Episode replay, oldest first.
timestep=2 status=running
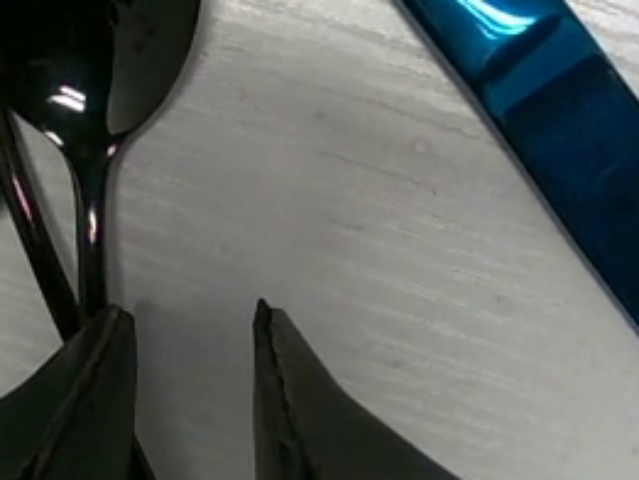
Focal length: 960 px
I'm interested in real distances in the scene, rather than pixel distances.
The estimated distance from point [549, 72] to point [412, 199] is 2.8 cm.
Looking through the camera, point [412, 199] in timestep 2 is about 15.4 cm away.
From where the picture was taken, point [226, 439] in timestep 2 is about 16.1 cm away.
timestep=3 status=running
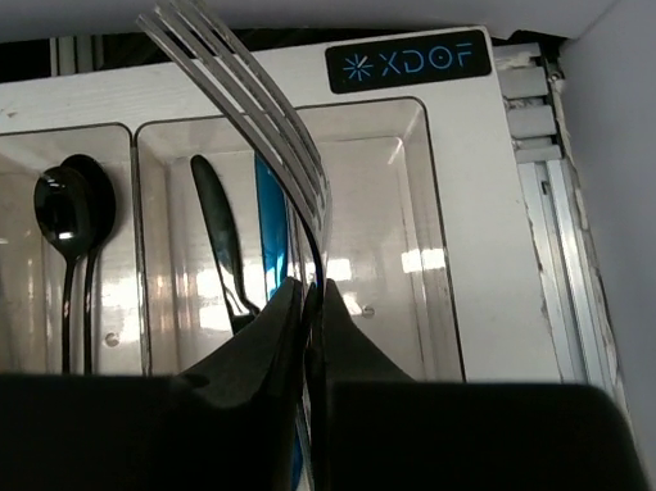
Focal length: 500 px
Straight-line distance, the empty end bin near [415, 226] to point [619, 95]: 15.1 cm.
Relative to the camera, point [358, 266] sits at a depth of 31.7 cm.
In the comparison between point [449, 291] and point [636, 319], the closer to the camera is point [449, 291].
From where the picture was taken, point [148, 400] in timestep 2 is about 15.9 cm away.
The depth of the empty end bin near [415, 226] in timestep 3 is 31.9 cm.
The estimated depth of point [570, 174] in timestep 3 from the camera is 35.9 cm.
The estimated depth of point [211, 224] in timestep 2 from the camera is 15.4 cm.
